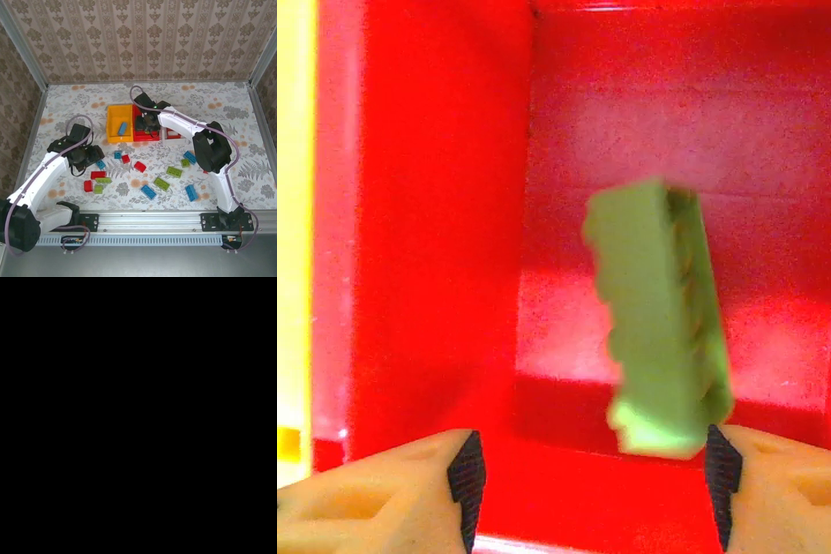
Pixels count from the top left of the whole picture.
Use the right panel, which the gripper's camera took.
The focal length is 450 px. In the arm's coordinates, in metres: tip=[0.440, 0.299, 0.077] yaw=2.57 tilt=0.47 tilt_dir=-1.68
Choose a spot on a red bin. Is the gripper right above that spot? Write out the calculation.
Red bin: pixel (437, 231)
Where the gripper would land: (627, 384)
Gap right in the picture ≈ -0.036 m
Gap up in the picture ≈ 0.046 m
Picture right, in the arm's axes = (cos(yaw), sin(yaw)) = (cos(2.57), sin(2.57)) = (-0.841, 0.541)
Picture up, in the arm's axes = (-sin(yaw), cos(yaw)) = (-0.541, -0.841)
Move = gap right × picture right + gap up × picture up = -0.036 × (-0.841, 0.541) + 0.046 × (-0.541, -0.841) = (0.005, -0.058) m
Target = tip + move = (0.440, 0.299) + (0.005, -0.058) = (0.445, 0.241) m
Length of the move = √(0.005² + (-0.058)²) = 0.058 m
Lined up (within 0.02 m)? 0.058 ≥ 0.02, so no
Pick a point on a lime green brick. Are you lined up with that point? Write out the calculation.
Lime green brick: pixel (661, 335)
Where the gripper would land: (627, 384)
Gap right in the picture ≈ 0.012 m
Gap up in the picture ≈ 0.021 m
Picture right, in the arm's axes = (cos(yaw), sin(yaw)) = (cos(2.57), sin(2.57)) = (-0.841, 0.541)
Picture up, in the arm's axes = (-sin(yaw), cos(yaw)) = (-0.541, -0.841)
Move = gap right × picture right + gap up × picture up = 0.012 × (-0.841, 0.541) + 0.021 × (-0.541, -0.841) = (-0.021, -0.011) m
Target = tip + move = (0.440, 0.299) + (-0.021, -0.011) = (0.419, 0.288) m
Length of the move = √((-0.021)² + (-0.011)²) = 0.024 m
Lined up (within 0.02 m)? 0.024 ≥ 0.02, so no
